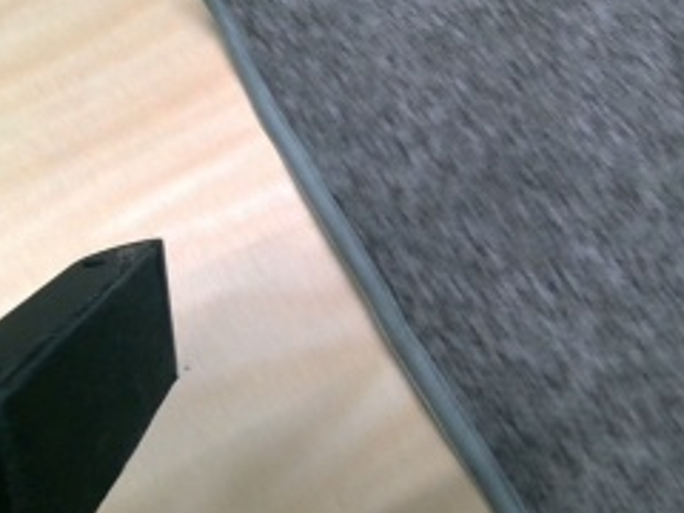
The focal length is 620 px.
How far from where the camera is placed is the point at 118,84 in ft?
0.534

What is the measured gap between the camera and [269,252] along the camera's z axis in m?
0.144

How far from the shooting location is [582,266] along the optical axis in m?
0.145

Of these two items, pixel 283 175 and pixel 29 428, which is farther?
pixel 283 175

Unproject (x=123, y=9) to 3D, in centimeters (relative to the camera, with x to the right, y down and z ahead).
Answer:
(-6.0, -6.9, 17.4)

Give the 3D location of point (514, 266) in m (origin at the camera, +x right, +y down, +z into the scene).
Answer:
(0.041, 0.002, 0.144)

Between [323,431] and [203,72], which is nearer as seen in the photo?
[323,431]

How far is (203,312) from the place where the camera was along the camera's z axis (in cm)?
13.8

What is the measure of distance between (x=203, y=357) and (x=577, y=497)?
0.269ft

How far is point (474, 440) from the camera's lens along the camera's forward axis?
0.127 meters

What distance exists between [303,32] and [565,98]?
0.248 ft

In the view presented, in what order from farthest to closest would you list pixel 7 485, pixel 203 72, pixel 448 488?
pixel 203 72 > pixel 448 488 > pixel 7 485

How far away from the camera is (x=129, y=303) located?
81mm

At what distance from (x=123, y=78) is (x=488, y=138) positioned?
3.80 inches

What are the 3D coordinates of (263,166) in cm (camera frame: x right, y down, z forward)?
(-1.9, -2.2, 15.4)

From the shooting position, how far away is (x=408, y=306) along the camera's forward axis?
139mm

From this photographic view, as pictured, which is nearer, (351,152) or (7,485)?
(7,485)

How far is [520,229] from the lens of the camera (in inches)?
5.85

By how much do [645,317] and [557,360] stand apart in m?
0.025

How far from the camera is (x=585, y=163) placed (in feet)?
0.516

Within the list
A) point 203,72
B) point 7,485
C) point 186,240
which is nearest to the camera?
point 7,485

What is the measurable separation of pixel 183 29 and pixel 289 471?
0.120 m

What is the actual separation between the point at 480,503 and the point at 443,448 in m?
0.012
